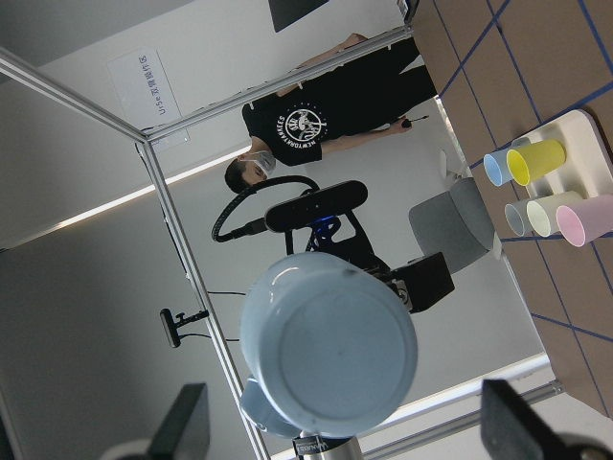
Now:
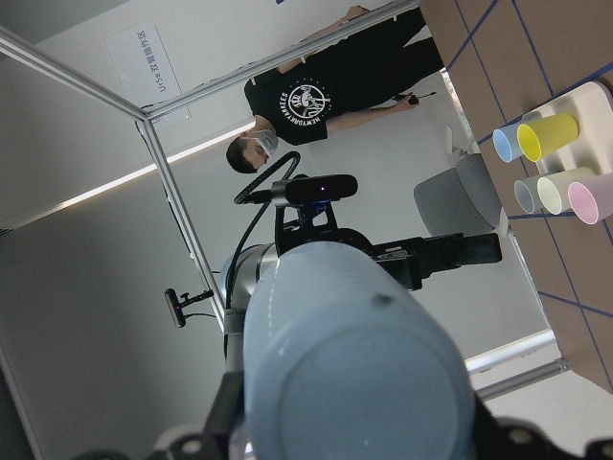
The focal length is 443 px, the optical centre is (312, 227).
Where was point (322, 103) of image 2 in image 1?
[318, 126]
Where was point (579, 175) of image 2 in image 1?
[567, 199]
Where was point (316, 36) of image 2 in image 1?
[313, 64]
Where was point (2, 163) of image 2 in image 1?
[1, 183]
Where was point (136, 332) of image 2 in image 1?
[130, 353]
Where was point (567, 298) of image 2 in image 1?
[560, 320]
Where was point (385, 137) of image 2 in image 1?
[381, 160]
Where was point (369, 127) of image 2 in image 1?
[365, 151]
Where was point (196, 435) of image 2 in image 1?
on the gripper
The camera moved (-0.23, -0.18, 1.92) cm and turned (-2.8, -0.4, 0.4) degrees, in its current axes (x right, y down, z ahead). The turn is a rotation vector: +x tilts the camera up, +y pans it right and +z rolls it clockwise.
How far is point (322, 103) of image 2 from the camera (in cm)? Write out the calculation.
In image 1: (318, 126)
Lens distortion: small
Corrected for the turn = (318, 126) rotated by (2.8, 0.4, -0.4) degrees = (320, 103)
Shift in x = 320 - 322 = -2 px, too small to triangulate
Depth by eye ≈ 219.8 cm
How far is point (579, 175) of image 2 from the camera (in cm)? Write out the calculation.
In image 1: (567, 199)
Lens distortion: small
Corrected for the turn = (567, 199) rotated by (2.8, 0.4, -0.4) degrees = (572, 175)
Shift in x = 572 - 579 = -7 px, too small to triangulate
Depth by eye ≈ 81.4 cm
